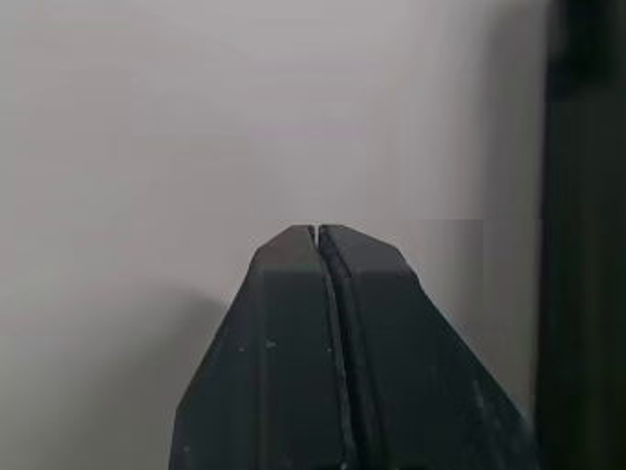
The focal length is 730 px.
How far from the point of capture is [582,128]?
0.122 m

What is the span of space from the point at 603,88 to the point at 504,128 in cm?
1.8

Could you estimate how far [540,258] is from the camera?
126 millimetres

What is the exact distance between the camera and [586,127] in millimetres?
121

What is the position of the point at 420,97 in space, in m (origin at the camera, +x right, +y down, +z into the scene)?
(0.019, -0.024, 0.128)

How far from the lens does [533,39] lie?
141 millimetres

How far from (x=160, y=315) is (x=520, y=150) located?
2.82 inches

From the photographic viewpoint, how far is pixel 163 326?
9.9cm

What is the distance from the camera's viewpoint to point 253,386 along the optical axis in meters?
0.064

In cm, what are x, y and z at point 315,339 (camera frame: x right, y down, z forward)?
(0.0, 1.0, 6.7)

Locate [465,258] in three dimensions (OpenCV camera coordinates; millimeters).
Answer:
(25, 4, 121)

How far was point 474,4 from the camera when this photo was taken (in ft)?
0.457

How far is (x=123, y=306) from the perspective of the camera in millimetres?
98

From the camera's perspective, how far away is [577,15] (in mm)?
132

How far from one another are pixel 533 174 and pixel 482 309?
0.094 feet
